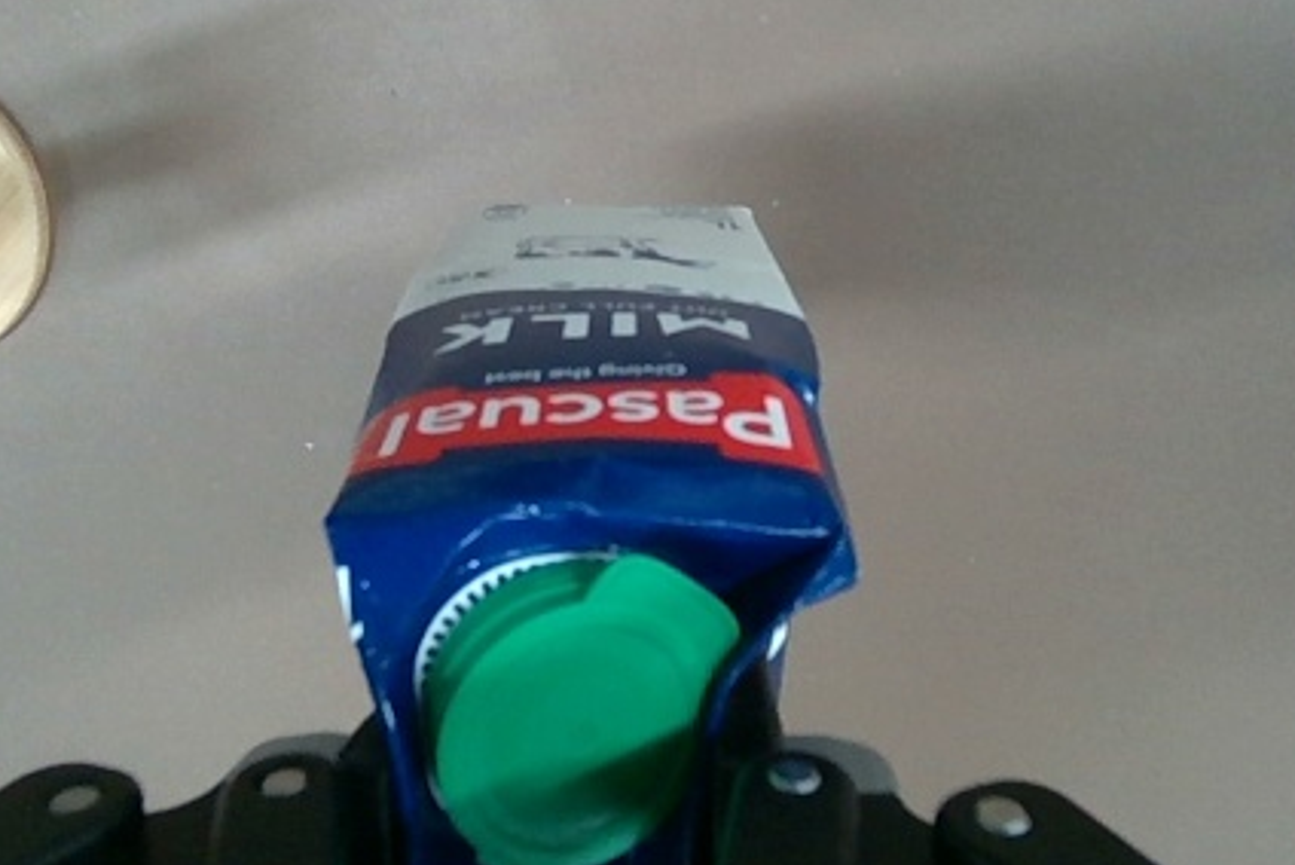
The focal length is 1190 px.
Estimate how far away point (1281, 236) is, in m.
0.451
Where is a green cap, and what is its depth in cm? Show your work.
Pixel: (572, 704)
Edges: (429, 663), (691, 758)
Size in pixels = √((691 - 429)² + (758 - 663)²) = 279 px
Actual size ≈ 2.8 cm
Distance = focal length × actual size / size in pixels = 1190 × 2.8 / 279 = 11.9 cm
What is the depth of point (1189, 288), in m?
0.457
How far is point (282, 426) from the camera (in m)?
0.484
